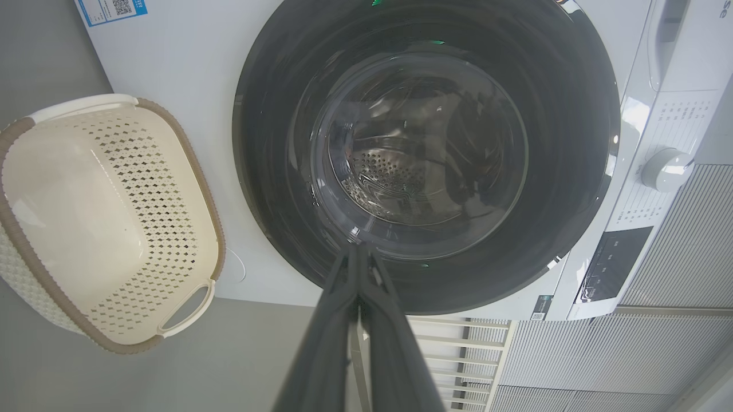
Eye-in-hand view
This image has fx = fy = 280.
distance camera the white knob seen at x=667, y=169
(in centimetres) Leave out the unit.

31.0

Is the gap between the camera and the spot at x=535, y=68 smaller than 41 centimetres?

yes

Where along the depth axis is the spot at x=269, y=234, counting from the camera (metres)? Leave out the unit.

0.397

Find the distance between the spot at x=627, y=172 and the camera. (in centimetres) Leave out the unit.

33.0

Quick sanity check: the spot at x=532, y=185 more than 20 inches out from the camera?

no

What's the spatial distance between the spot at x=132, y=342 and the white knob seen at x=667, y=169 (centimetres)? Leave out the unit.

66.1

